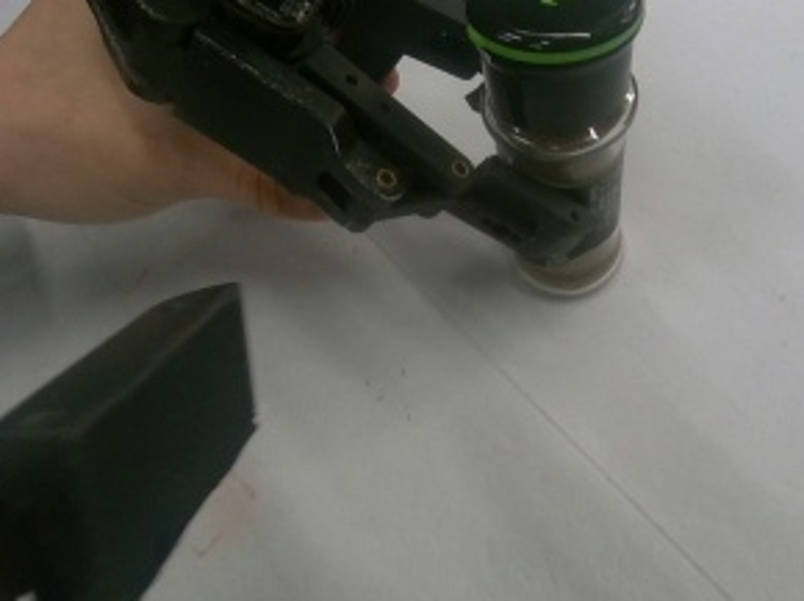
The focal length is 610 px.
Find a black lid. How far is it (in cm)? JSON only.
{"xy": [555, 1], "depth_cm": 13.3}
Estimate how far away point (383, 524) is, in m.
0.181
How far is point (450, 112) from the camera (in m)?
0.276
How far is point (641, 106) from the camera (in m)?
0.262
